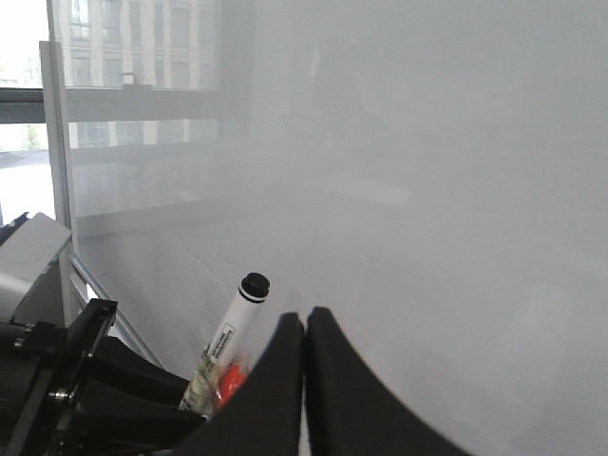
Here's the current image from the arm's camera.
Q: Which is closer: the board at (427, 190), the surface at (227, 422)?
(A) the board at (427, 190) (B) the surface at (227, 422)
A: B
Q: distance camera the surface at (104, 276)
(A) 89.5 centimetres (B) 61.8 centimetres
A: B
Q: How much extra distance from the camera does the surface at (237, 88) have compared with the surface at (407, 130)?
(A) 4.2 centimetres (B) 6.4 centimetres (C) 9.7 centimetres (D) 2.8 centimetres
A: C
